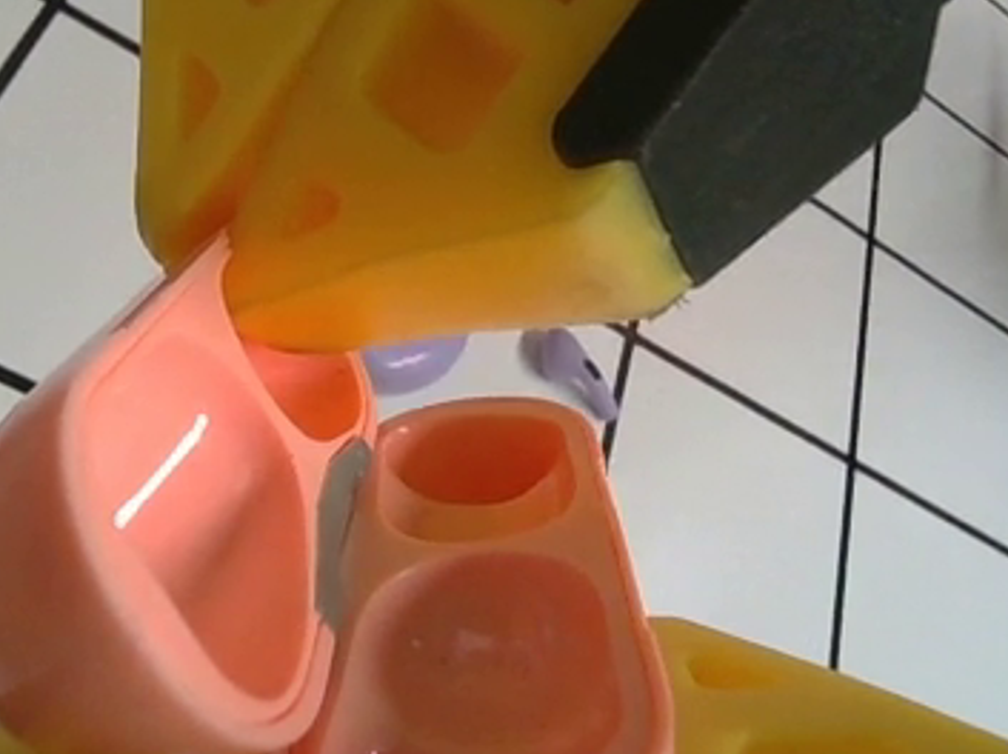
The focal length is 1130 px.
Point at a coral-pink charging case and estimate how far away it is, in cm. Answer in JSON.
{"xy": [189, 661], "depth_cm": 5.7}
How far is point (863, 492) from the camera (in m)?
0.397
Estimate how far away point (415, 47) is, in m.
0.082
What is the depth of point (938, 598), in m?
0.397
